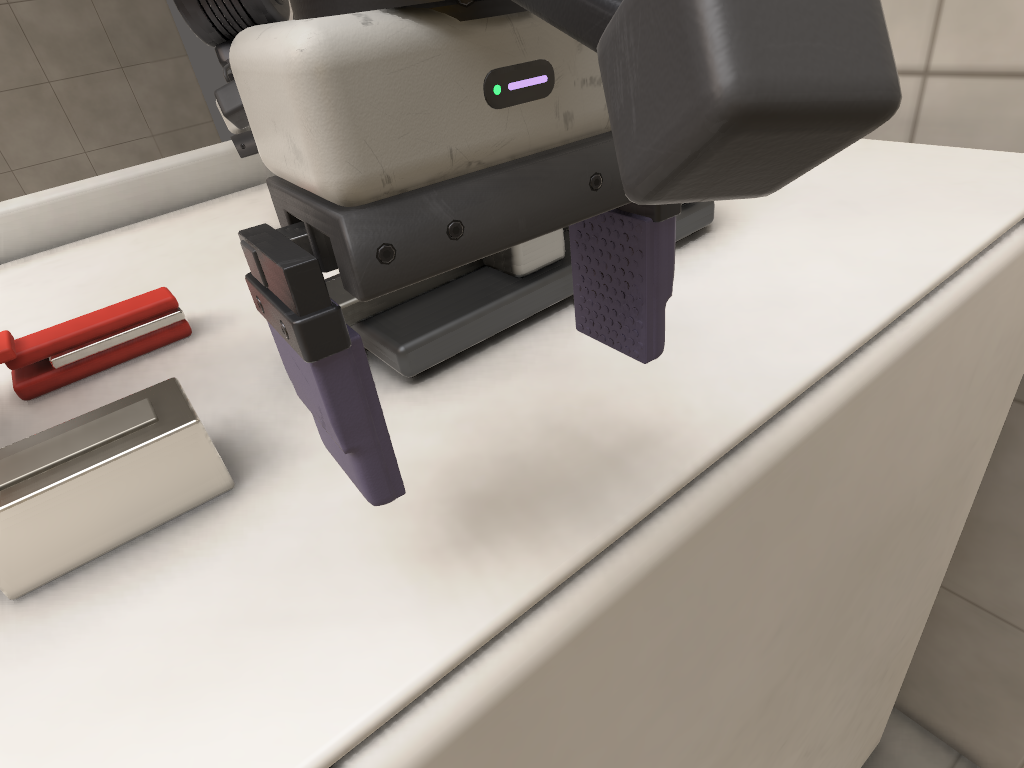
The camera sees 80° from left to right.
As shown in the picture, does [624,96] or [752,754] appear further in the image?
[752,754]

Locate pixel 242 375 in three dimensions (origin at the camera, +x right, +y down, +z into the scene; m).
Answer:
(-0.160, -0.005, 0.365)

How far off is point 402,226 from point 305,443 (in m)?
0.194

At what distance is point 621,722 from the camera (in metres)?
0.273

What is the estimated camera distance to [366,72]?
11.6 cm

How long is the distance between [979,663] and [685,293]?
78.6 centimetres

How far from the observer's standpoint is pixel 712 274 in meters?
0.385

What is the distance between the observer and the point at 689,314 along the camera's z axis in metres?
0.349

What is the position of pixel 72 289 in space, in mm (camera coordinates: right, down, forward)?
(-383, -82, 534)

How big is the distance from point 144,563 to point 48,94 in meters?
3.395

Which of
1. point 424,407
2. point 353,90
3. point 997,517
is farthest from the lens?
point 997,517

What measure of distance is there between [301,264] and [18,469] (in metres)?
0.195

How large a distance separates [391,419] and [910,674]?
971 mm

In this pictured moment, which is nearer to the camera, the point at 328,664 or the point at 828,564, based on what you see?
the point at 328,664

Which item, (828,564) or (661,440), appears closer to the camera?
(661,440)

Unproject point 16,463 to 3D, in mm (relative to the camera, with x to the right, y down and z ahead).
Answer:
(-198, 32, 245)

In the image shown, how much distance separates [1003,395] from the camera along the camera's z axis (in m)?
0.523

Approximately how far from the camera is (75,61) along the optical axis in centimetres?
272.9

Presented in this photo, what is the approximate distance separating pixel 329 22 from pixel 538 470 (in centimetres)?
18.5

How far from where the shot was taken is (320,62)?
11.1 centimetres

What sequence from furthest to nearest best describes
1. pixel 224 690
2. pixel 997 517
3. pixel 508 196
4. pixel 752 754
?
pixel 997 517 → pixel 752 754 → pixel 224 690 → pixel 508 196

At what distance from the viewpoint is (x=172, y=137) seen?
10.030 feet

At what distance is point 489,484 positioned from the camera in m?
0.257
